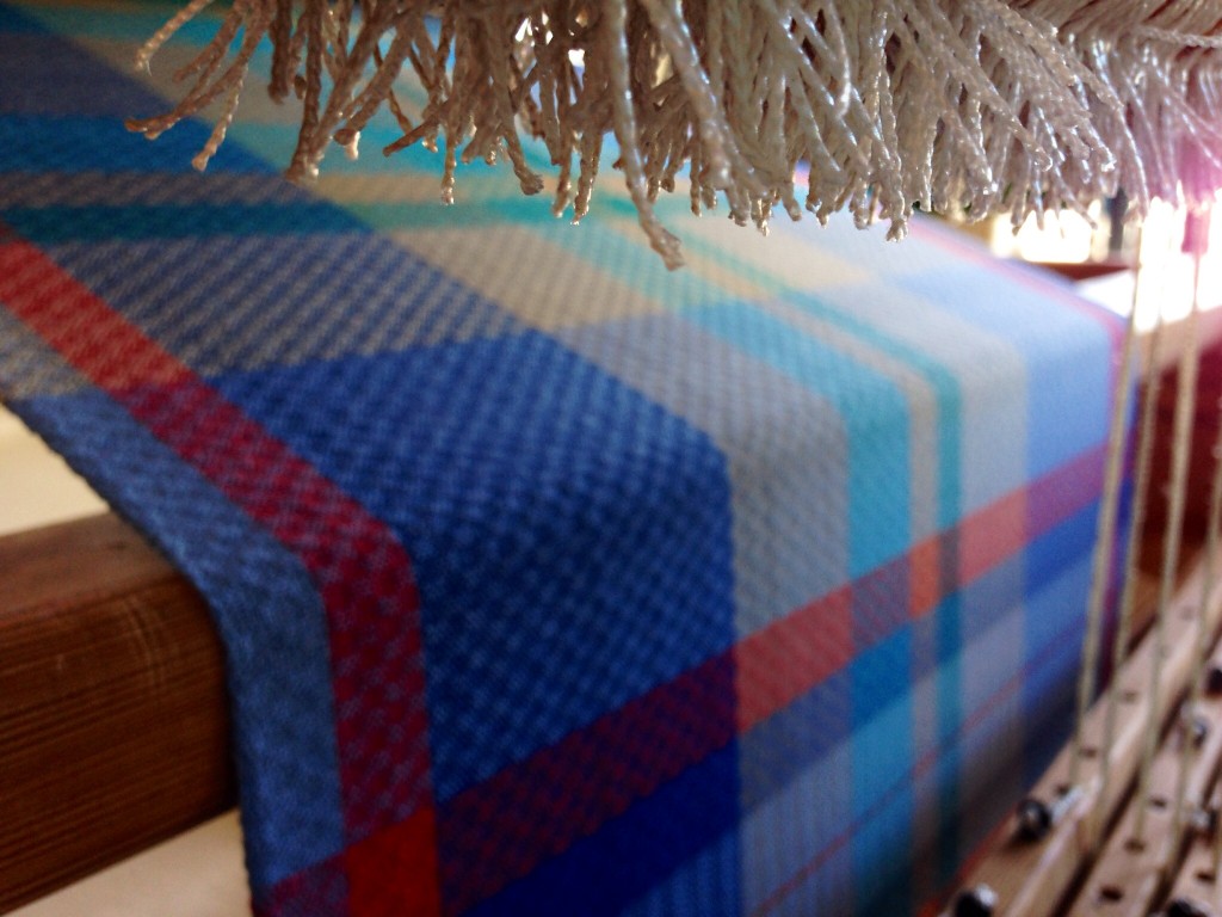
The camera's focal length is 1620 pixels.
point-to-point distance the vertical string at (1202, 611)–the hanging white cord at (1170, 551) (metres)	0.040
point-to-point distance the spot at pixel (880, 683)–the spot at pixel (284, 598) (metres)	0.411
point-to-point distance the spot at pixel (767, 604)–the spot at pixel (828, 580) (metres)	0.055
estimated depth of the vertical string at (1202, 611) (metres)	0.853
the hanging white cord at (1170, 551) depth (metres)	0.877
